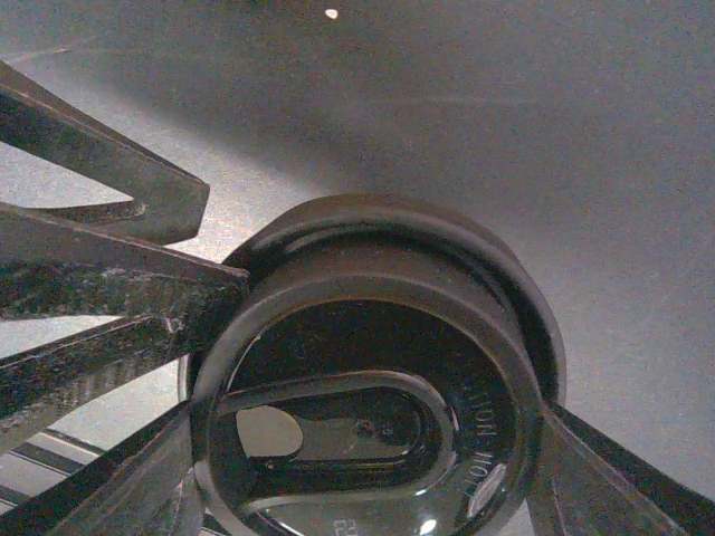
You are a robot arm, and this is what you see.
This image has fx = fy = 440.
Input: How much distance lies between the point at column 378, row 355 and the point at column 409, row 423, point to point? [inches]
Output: 0.7 inches
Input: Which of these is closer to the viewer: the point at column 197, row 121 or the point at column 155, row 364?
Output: the point at column 155, row 364
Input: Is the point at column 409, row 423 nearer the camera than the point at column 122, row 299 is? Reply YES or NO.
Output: NO
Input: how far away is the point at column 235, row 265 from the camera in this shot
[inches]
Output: 3.6 inches
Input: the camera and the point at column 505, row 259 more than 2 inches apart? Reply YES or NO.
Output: YES
